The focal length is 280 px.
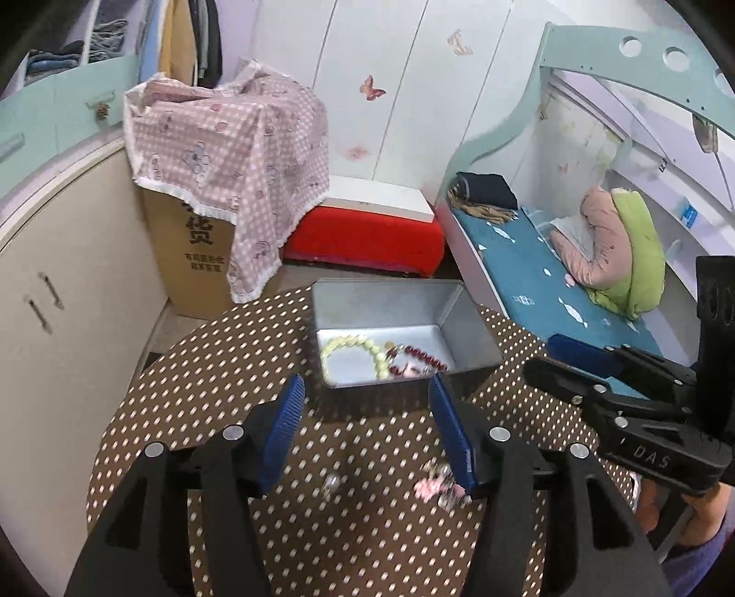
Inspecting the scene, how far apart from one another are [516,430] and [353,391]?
180 mm

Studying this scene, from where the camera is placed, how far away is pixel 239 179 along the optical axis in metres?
0.62

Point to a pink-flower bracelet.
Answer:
(437,485)

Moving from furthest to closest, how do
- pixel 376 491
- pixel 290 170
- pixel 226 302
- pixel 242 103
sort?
1. pixel 226 302
2. pixel 290 170
3. pixel 242 103
4. pixel 376 491

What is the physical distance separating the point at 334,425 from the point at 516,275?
101.5 centimetres

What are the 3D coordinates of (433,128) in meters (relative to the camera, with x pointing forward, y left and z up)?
(1.218, -0.333, 0.913)

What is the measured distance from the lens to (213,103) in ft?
1.72

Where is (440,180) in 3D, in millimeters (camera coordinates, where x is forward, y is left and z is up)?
(1437, -401, 706)

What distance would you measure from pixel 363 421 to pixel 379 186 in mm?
1367

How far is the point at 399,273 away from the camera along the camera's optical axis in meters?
1.52

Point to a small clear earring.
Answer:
(332, 482)

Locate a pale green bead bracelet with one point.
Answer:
[354,349]

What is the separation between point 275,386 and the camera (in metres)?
0.22

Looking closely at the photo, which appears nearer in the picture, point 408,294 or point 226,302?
point 408,294

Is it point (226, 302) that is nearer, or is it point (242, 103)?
point (242, 103)

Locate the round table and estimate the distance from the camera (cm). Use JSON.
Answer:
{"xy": [207, 391], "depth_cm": 20.4}

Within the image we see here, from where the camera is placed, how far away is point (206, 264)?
0.87 m

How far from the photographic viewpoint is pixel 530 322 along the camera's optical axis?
2.705ft

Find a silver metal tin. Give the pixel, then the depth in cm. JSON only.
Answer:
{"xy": [386, 303], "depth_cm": 25.7}

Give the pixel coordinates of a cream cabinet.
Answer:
(69, 257)

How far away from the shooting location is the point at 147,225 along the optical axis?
2.399 feet

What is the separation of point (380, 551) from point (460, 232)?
4.096 feet

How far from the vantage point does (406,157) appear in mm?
1339
